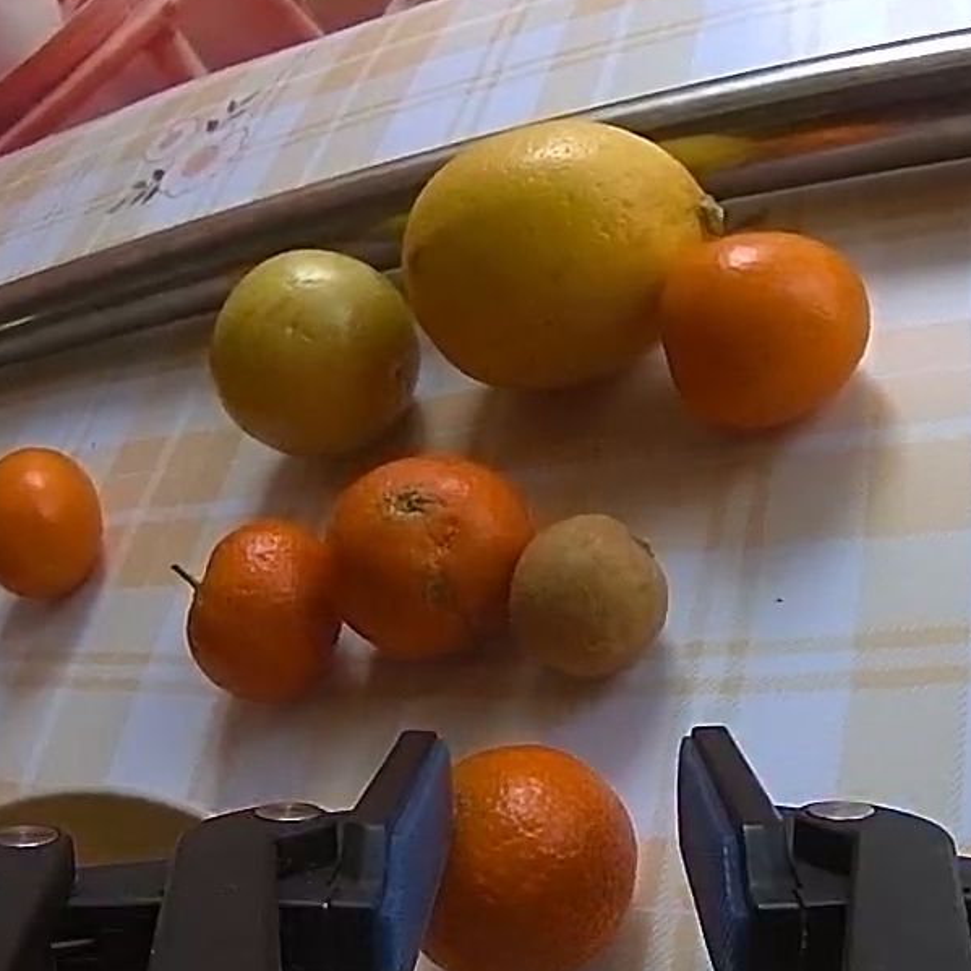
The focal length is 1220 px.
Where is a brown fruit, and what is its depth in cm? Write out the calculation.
Pixel: (589, 594)
Edges: (541, 663), (633, 534)
Span in pixels = sqrt((633 - 541)**2 + (663 - 534)**2) = 158 px
Actual span ~ 2.7 cm
Depth = focal length * actual span / span in pixels = 1220 * 2.7 / 158 = 20.8 cm
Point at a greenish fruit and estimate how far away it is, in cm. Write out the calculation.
Pixel: (318, 355)
Edges: (295, 458), (333, 251)
Span in pixels = sqrt((333 - 295)**2 + (458 - 251)**2) = 210 px
Actual span ~ 4.6 cm
Depth = focal length * actual span / span in pixels = 1220 * 4.6 / 210 = 26.7 cm
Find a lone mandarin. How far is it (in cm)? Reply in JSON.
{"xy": [38, 526], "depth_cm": 27.7}
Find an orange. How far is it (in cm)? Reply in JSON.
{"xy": [537, 866], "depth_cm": 16.2}
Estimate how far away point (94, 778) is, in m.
0.248
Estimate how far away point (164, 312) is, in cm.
33.4
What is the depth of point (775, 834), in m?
0.103
